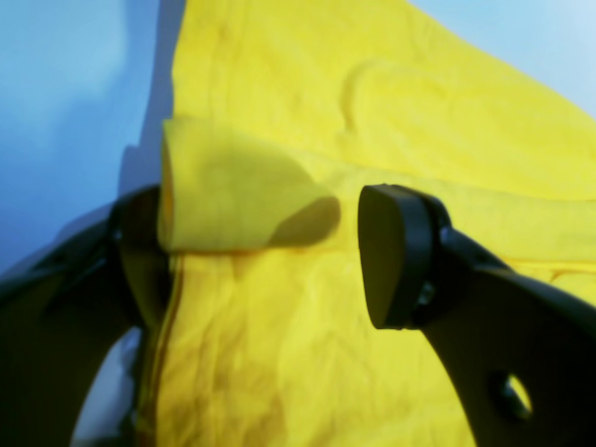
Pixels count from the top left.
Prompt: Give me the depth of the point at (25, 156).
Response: Roughly 4.0 inches from the viewpoint.

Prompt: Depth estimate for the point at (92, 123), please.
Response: I'd estimate 4.3 inches.

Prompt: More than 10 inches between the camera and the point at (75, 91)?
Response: no

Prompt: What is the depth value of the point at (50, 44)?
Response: Maybe 4.0 inches.

